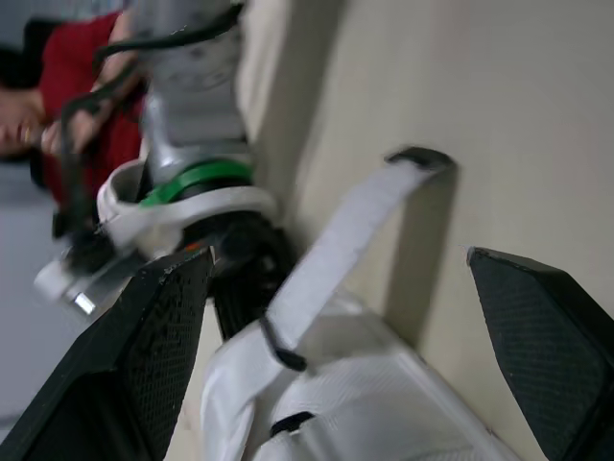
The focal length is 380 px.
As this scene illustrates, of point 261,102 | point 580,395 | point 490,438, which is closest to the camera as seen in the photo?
point 580,395

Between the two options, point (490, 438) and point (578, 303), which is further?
point (490, 438)

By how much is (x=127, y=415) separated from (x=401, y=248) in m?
0.138

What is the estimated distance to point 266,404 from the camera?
142mm

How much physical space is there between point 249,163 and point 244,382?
132 millimetres

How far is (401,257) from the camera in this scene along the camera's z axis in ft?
0.574

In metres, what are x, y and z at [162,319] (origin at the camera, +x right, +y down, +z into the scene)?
(-0.027, 0.016, 0.069)

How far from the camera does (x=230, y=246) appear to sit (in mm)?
191

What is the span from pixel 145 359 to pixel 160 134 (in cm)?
17.9

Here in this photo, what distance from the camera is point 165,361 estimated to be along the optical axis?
71 mm

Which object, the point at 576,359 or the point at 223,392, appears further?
the point at 223,392

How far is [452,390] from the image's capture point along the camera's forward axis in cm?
15.0

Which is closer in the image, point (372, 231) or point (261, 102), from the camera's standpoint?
point (372, 231)

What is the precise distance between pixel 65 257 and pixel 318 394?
0.125m

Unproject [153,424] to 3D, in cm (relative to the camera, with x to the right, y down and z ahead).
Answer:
(-2.7, 3.5, 6.7)

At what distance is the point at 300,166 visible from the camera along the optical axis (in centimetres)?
24.8

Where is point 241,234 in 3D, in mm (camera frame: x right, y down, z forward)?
(-34, 2, 195)

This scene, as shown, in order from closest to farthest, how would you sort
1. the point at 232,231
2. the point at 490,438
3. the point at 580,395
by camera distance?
1. the point at 580,395
2. the point at 490,438
3. the point at 232,231

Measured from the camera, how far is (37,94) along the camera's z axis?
0.921m

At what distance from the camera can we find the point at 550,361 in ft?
0.225

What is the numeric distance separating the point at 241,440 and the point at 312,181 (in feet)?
0.489

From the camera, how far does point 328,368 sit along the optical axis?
5.59 inches
